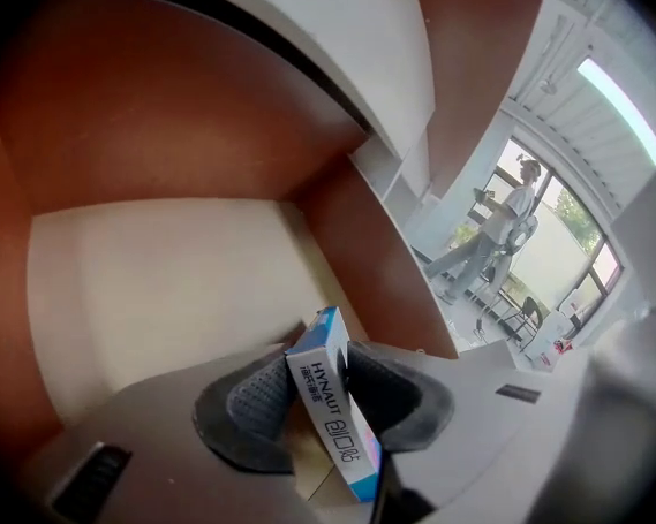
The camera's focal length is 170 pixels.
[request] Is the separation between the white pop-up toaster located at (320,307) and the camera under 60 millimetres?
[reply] White pop-up toaster not visible
